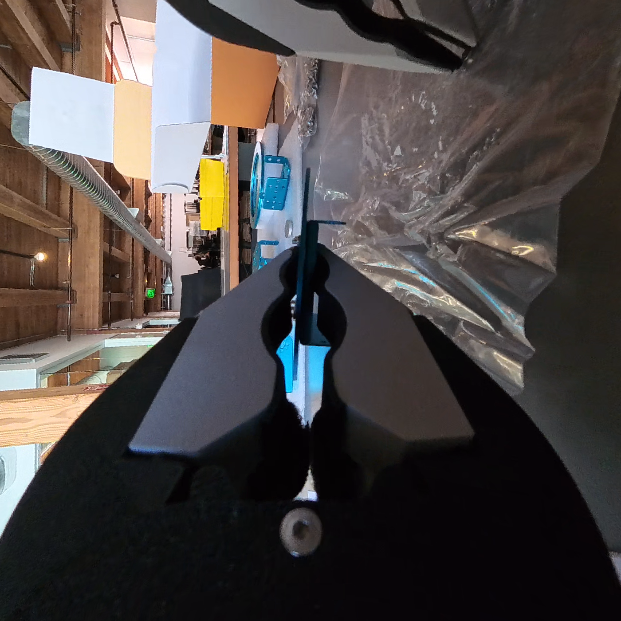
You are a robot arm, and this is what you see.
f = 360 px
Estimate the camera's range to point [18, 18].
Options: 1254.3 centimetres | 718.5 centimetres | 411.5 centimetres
411.5 centimetres
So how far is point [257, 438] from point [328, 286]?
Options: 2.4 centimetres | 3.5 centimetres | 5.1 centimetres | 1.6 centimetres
5.1 centimetres
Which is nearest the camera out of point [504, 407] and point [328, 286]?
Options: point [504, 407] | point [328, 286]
point [504, 407]
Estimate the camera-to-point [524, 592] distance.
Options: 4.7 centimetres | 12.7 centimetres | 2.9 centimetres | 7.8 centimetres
4.7 centimetres
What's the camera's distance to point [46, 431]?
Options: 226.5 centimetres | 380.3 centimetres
226.5 centimetres
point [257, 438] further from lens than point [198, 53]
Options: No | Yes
No
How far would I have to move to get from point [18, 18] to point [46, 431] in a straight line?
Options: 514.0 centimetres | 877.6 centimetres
514.0 centimetres
